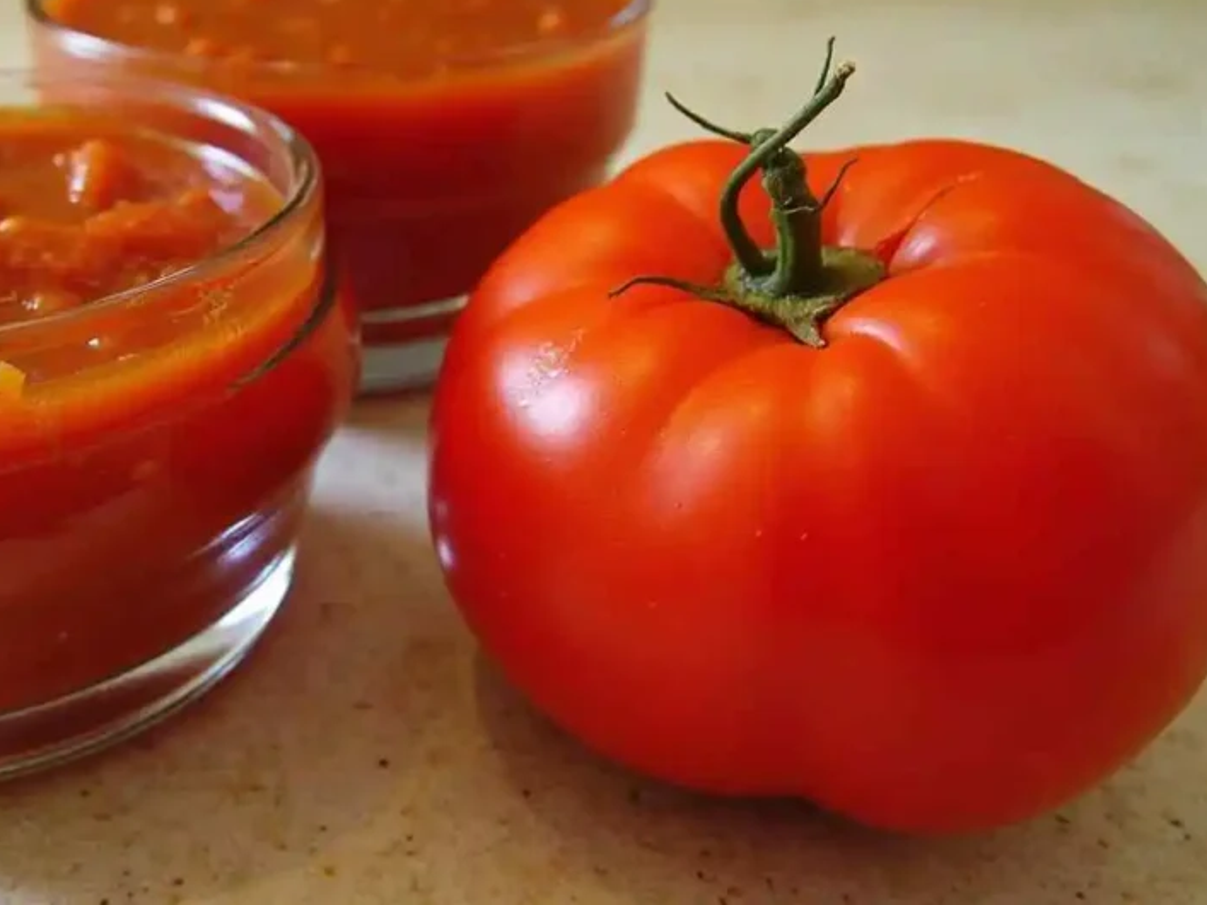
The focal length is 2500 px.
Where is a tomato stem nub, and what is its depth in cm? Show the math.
Pixel: (794, 222)
Edge pixels: (784, 326), (828, 41)
Span in the image = sqrt((828 - 784)^2 + (326 - 41)^2) = 288 px
Physical span ≈ 2.8 cm
Depth = focal length * physical span / span in the image = 2500 * 2.8 / 288 = 24.3 cm
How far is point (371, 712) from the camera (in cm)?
26.8
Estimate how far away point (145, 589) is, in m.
0.258
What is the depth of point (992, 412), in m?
0.225
